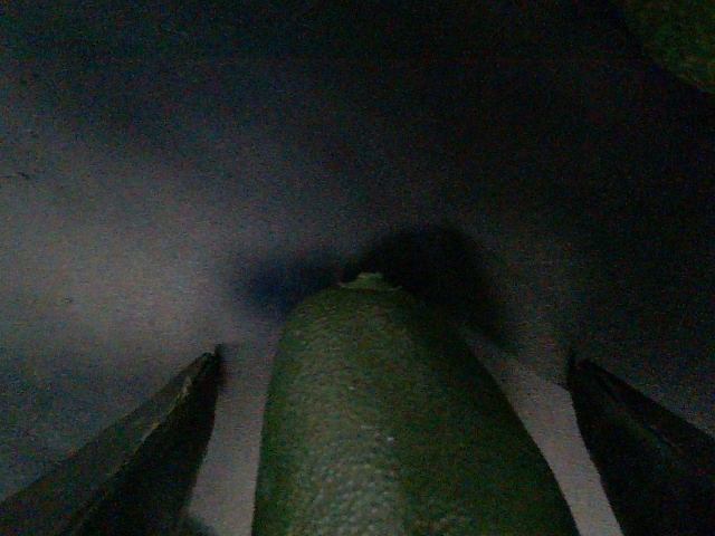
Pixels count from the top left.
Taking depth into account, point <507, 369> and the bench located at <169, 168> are 9 centimeters apart.
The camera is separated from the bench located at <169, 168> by 9 centimeters.
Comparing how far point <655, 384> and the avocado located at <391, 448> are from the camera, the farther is point <655, 384>.
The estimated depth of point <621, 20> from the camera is 9 centimeters.
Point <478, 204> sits 10 centimeters from the camera.
